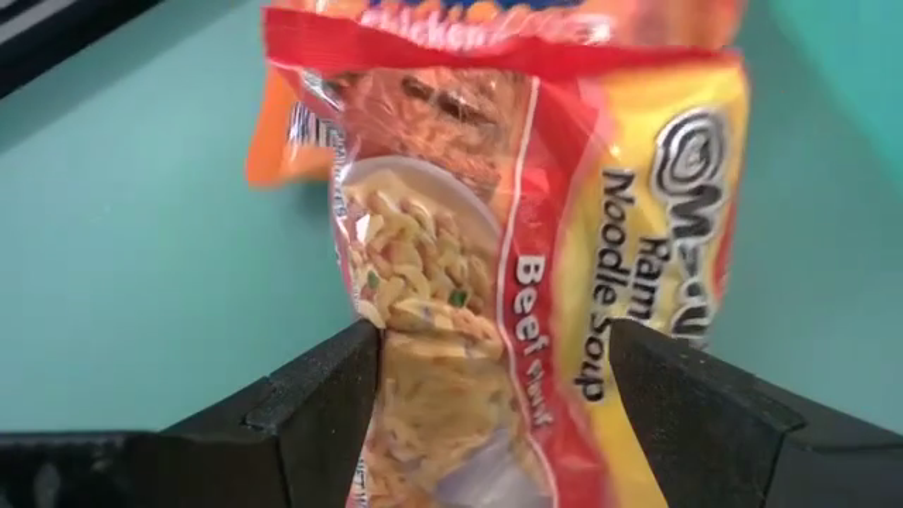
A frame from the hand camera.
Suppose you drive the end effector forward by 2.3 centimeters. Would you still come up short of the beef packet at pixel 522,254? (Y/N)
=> N.
